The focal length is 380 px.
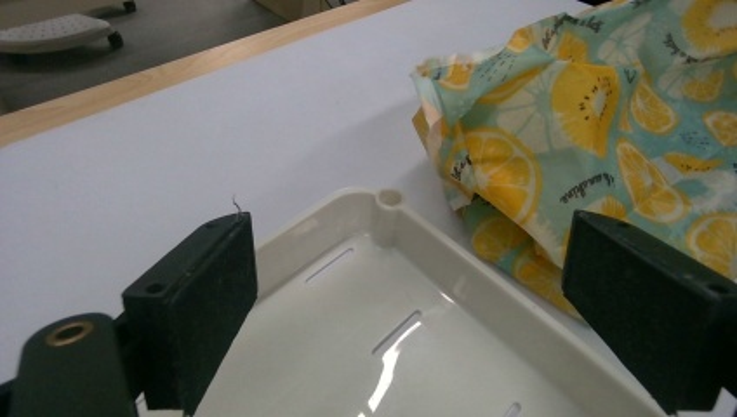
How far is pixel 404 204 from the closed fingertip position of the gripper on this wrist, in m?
0.095

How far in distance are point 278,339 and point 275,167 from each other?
0.427 ft

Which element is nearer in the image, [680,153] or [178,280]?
[178,280]

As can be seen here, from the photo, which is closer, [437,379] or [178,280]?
[178,280]

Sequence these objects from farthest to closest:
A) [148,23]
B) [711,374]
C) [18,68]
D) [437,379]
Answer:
[148,23]
[18,68]
[437,379]
[711,374]

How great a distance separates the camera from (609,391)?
0.516 feet

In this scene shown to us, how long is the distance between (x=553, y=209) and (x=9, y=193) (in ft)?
1.106

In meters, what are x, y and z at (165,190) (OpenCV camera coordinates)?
(-0.140, -0.013, 0.258)

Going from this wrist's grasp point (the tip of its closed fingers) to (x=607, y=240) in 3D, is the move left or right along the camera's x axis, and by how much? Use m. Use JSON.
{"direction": "right", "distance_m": 0.041}

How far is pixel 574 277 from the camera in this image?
8.9 cm

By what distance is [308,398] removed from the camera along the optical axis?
0.175 metres

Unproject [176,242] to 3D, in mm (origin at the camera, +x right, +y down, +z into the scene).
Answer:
(-118, 21, 231)

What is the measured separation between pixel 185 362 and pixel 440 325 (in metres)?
0.156

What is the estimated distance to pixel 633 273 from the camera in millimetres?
73

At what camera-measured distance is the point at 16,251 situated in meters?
0.223

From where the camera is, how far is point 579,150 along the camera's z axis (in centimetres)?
18.0

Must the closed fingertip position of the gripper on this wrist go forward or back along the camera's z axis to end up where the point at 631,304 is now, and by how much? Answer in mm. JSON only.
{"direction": "back", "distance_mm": 40}

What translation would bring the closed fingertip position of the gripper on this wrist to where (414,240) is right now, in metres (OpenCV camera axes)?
(0.016, 0.010, 0.097)

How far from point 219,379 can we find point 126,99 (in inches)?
11.41

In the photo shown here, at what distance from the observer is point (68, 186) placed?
0.257 m

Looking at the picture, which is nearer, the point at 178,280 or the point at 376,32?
the point at 178,280

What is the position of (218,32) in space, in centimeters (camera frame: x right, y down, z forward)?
(-64.5, -75.6, 160.4)

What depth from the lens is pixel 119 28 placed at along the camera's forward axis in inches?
62.57

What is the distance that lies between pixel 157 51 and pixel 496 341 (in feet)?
5.662

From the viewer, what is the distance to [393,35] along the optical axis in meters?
0.415

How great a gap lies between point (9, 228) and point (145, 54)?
1525mm

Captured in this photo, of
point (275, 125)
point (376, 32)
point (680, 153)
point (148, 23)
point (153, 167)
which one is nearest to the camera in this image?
point (680, 153)
